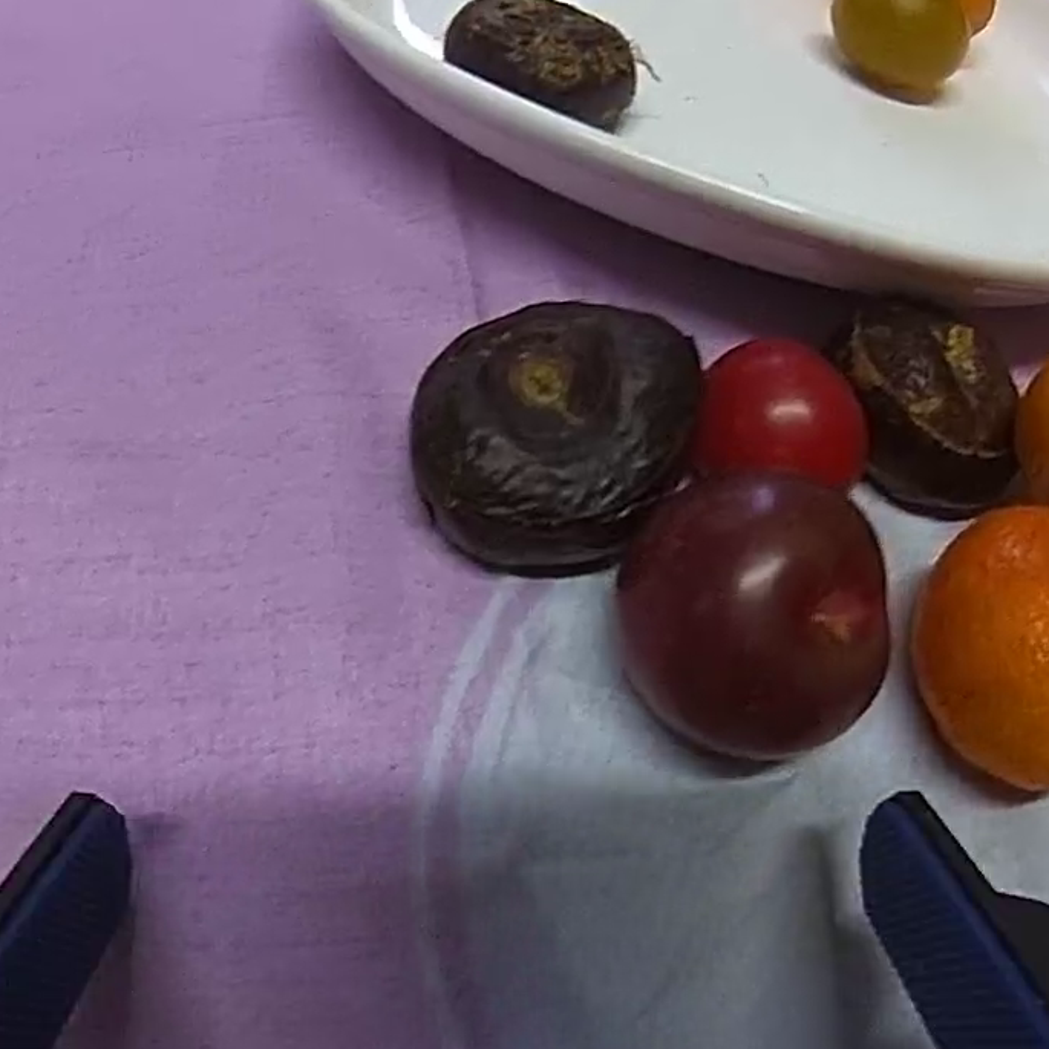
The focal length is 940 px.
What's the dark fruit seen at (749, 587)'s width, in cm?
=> Around 3.5 centimeters across.
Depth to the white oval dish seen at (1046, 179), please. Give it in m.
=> 0.217 meters or so.
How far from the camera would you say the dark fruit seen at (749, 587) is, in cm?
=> That's 11.0 centimeters.
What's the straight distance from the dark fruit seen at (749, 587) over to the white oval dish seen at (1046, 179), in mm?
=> Roughly 197 millimeters.
